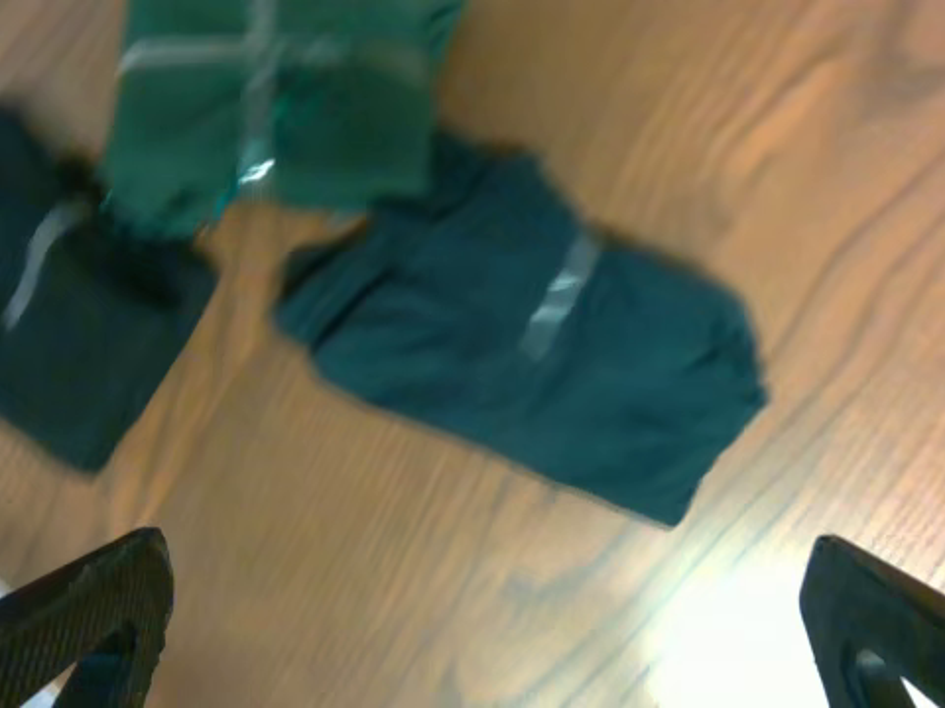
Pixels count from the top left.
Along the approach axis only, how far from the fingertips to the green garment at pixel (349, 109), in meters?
0.246
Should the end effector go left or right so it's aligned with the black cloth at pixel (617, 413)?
right
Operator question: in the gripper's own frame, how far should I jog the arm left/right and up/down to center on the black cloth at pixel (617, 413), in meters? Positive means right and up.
(0.058, -0.076)
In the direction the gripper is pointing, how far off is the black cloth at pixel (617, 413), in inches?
7.2
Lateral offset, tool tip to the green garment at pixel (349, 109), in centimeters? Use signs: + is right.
-6.6
